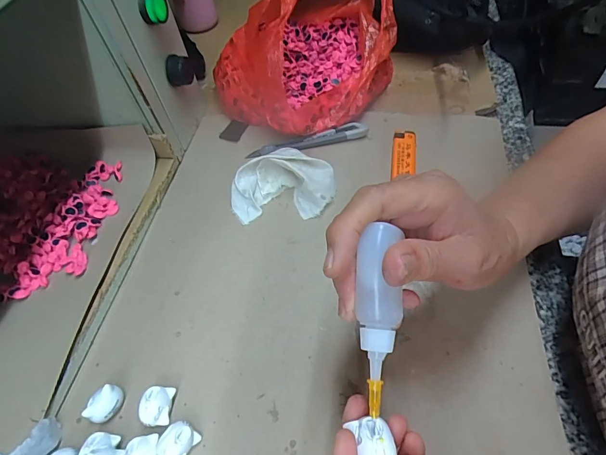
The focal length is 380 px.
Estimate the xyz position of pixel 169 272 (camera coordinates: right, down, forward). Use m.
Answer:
(-0.124, 0.042, 0.356)

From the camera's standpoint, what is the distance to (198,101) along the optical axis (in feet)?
1.575

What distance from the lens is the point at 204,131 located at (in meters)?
0.475

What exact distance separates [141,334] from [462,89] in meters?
0.440

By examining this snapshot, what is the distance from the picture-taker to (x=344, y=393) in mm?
274

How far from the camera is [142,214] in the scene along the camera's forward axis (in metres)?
0.383

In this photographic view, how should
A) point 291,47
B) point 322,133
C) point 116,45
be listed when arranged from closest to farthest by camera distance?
1. point 116,45
2. point 322,133
3. point 291,47

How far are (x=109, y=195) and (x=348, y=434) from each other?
33.9 centimetres

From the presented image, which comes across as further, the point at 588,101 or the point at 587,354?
the point at 588,101

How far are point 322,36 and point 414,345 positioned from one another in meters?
0.393

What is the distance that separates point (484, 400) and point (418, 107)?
1.053ft

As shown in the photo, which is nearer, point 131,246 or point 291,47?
point 131,246

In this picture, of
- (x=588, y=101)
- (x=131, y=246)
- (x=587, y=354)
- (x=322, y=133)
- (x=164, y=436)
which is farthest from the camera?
(x=588, y=101)

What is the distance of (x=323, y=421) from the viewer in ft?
0.864

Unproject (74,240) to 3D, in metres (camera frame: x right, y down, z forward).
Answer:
(-0.218, 0.013, 0.365)

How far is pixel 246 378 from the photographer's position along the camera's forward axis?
289mm

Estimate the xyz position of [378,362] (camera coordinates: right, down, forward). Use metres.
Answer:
(0.037, 0.066, 0.187)

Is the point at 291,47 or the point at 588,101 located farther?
the point at 588,101

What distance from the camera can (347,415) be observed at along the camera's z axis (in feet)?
0.655

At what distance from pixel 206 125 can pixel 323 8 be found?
21.1 centimetres

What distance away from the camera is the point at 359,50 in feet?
1.490

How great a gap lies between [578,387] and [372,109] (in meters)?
0.328

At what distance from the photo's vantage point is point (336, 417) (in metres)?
0.265
